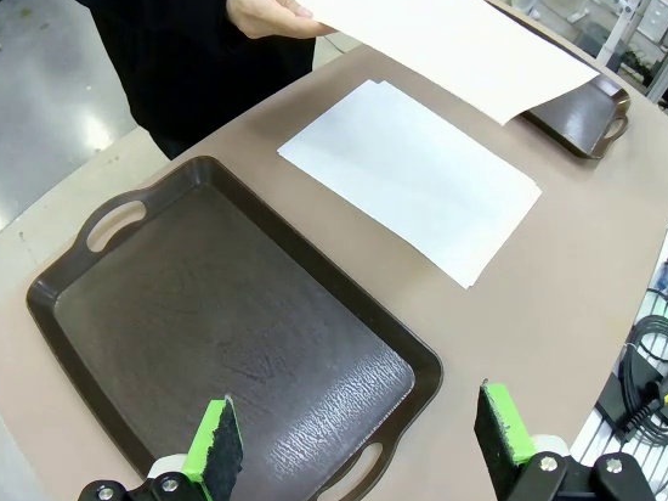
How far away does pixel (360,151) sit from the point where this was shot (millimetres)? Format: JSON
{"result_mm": 580}

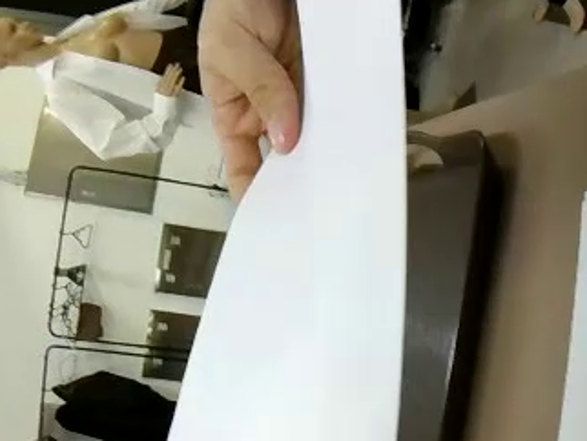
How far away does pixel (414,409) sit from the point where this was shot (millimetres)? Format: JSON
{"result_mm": 535}

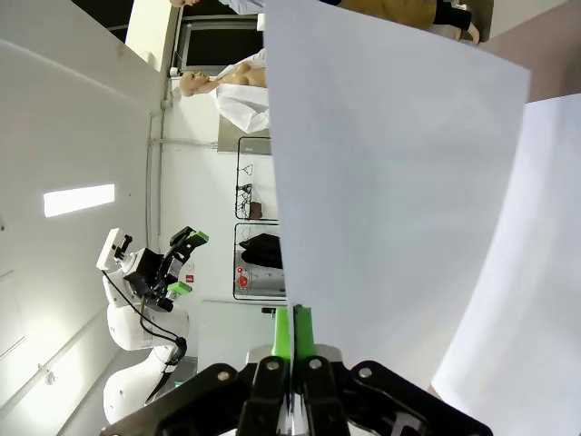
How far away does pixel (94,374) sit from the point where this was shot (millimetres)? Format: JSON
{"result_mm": 2519}

